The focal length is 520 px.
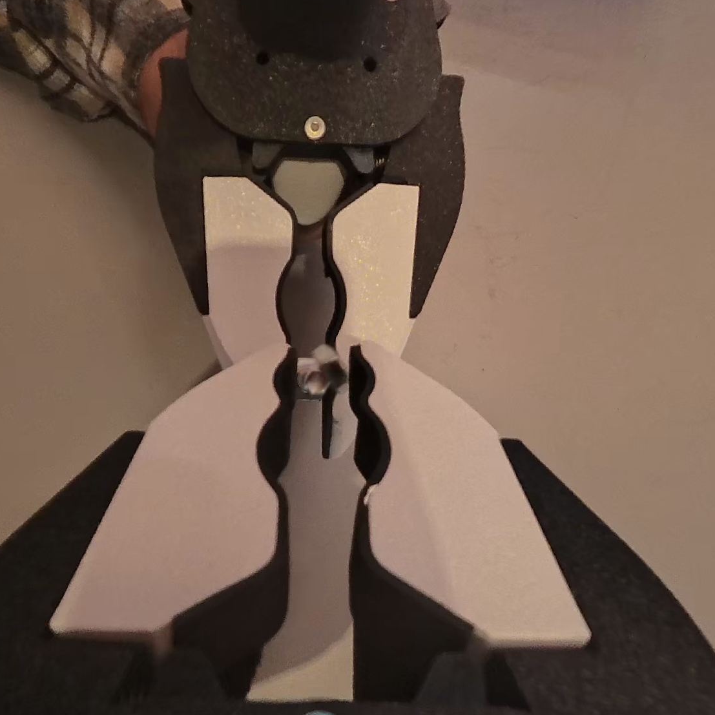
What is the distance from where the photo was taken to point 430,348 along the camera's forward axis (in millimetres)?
285

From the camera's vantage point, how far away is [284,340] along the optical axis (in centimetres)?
16.3

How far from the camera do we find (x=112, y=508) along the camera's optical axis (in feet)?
0.245

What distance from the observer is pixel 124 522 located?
0.237ft

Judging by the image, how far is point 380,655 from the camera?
0.244 meters

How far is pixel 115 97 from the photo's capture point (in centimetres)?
24.0

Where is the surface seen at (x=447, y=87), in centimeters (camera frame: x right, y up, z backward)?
(2.6, 8.0, -16.2)

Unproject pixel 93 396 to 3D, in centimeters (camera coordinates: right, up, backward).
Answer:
(-13.3, -2.0, -25.0)

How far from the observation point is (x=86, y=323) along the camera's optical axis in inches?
10.09

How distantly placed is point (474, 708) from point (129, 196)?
0.287m

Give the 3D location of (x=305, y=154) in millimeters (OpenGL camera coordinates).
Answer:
(-17, 62, -164)

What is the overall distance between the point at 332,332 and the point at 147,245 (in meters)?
0.151

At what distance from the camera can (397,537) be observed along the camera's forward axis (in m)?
0.074

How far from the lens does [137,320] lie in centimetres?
26.1
